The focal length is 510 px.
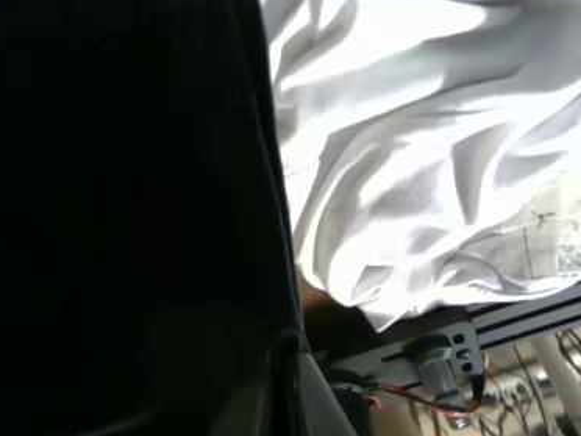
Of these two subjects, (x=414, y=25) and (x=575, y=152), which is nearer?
(x=414, y=25)

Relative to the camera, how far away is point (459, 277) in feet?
0.791

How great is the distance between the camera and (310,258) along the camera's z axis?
0.232 metres

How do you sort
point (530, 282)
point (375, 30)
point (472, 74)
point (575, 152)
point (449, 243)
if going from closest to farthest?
point (375, 30), point (472, 74), point (575, 152), point (449, 243), point (530, 282)

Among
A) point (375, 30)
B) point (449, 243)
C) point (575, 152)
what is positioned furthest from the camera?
point (449, 243)

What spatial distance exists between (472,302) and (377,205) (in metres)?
0.112

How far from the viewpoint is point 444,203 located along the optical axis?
0.195 meters

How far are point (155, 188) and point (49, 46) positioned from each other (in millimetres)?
56

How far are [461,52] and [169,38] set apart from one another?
94 mm

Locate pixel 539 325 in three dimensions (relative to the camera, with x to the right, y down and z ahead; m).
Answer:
(0.140, 0.060, 0.291)

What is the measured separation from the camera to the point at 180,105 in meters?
0.164

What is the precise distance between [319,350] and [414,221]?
0.129 metres

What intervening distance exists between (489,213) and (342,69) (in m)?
0.083

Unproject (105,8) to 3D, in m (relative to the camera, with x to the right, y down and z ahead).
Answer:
(-0.056, -0.064, 0.149)

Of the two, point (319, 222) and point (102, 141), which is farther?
point (319, 222)

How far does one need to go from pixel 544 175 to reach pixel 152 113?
0.146 m

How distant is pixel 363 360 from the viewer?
0.278 metres

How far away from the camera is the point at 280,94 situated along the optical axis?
0.175 m

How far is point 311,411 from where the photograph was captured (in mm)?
70

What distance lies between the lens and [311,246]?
8.86 inches

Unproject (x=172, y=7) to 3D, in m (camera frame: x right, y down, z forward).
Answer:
(-0.036, -0.064, 0.149)

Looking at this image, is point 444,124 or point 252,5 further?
point 444,124

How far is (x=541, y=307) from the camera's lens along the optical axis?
11.04 inches
